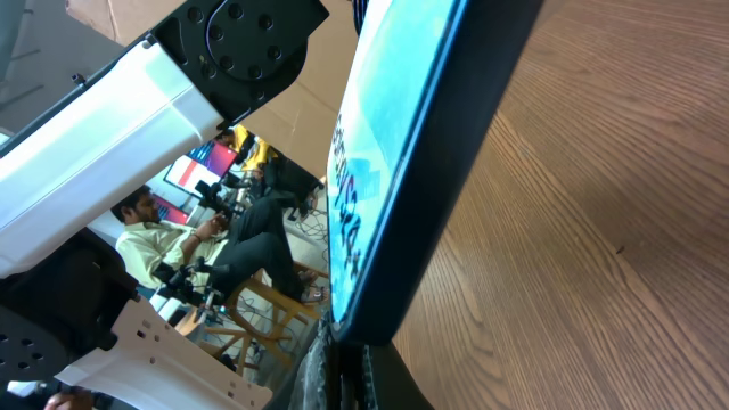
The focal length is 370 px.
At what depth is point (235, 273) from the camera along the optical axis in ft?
5.869

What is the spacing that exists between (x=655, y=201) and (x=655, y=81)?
6.51 inches

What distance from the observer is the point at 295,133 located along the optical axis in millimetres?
802

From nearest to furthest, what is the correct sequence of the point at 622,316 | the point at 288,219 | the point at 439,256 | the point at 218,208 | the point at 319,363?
the point at 319,363, the point at 622,316, the point at 439,256, the point at 218,208, the point at 288,219

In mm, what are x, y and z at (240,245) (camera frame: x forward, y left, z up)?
(1869, 610, -213)

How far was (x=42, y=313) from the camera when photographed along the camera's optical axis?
24.0cm

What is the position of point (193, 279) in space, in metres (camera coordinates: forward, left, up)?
(1.794, 0.820, -0.372)

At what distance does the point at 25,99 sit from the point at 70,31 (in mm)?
737

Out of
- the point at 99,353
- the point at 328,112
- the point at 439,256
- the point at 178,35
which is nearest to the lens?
the point at 178,35

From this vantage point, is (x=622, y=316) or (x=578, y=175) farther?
(x=578, y=175)

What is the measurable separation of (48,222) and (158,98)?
0.107 metres

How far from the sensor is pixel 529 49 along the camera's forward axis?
67.0 centimetres

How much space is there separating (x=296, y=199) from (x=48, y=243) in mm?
3509

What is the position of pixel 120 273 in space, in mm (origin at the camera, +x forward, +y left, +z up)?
(302, 199, -58)

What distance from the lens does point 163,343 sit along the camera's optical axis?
309 mm

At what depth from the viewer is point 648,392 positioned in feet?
0.920

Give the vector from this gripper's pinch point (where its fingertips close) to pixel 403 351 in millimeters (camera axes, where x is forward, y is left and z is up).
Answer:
(423, -59, -173)

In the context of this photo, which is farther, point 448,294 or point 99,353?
point 448,294

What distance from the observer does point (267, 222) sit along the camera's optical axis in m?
2.041

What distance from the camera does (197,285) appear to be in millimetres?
1781

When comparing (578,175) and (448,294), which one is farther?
(448,294)

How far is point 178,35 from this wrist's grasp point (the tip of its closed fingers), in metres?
0.170

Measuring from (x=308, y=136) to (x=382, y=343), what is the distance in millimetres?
761

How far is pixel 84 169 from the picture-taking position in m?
0.206

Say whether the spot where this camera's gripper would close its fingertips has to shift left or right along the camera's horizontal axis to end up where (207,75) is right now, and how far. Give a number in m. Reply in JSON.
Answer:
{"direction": "left", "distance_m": 0.078}

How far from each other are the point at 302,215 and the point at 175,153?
3.483 meters

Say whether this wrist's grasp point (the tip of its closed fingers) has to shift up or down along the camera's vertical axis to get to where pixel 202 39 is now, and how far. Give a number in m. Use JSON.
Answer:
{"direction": "up", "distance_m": 0.114}
